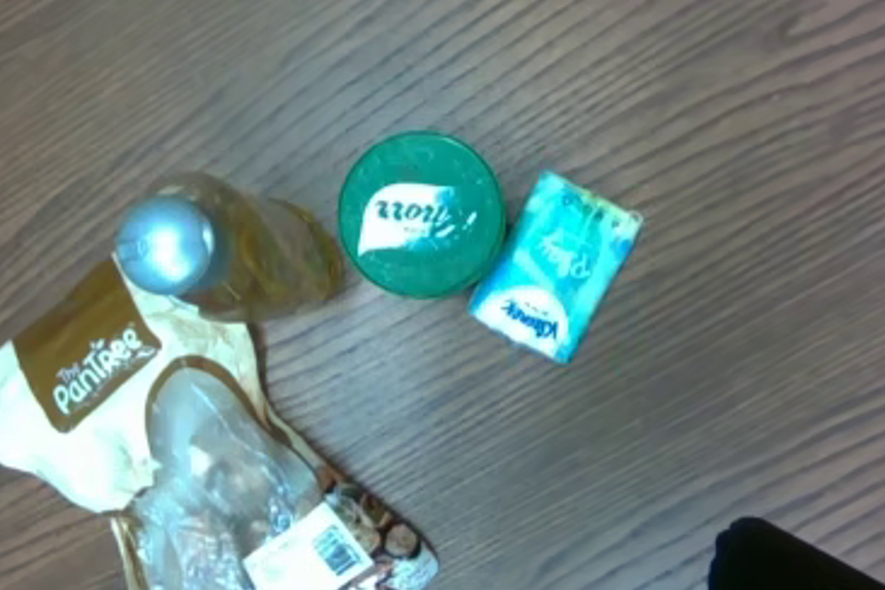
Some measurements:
The distance between the lens and the green-lidded jar is 29.9 cm.
The true width of the green-lidded jar is 6.3 cm.
Measured from the camera, the teal wipes packet is 35.1 cm away.
